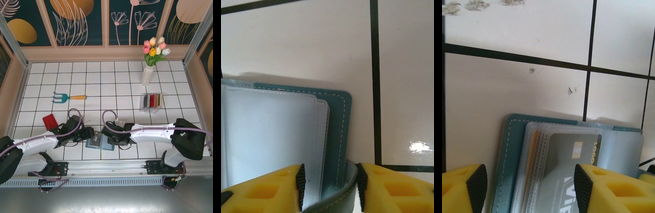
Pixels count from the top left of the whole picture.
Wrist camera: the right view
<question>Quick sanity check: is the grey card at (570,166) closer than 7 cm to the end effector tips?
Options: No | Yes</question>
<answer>Yes</answer>
